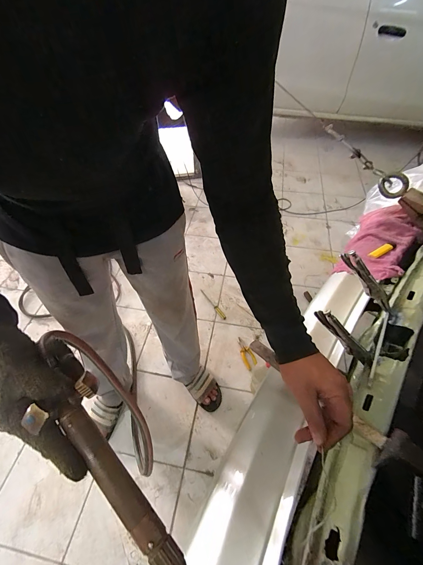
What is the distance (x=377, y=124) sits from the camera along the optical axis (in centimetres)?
216.2

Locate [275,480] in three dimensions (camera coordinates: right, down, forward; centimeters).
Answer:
(9.6, 29.7, 39.9)

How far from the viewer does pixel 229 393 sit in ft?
3.712

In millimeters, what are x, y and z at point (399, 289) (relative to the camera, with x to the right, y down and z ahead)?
(414, 16, 583)

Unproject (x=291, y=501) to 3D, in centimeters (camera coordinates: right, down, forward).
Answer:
(11.2, 30.7, 37.3)

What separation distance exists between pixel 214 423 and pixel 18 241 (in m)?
0.925

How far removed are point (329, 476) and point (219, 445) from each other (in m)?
0.728

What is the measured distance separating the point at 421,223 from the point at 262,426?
0.677 metres

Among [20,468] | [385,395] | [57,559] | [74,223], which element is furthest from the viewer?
[20,468]

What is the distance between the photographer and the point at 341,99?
7.056 ft

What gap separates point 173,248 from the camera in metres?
0.619

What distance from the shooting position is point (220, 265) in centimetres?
160.0

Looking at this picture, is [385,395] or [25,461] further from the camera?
[25,461]

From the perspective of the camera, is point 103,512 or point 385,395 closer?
point 385,395

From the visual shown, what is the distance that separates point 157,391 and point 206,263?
2.529ft

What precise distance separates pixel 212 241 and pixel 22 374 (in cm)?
153.0

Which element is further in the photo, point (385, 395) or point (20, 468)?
point (20, 468)

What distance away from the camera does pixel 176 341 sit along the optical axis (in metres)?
0.894

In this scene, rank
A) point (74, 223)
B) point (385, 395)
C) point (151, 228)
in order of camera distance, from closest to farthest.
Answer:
point (385, 395), point (74, 223), point (151, 228)

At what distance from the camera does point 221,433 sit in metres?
1.036

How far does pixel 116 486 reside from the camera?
0.863ft

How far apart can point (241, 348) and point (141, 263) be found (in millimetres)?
786

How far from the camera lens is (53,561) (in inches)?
32.94
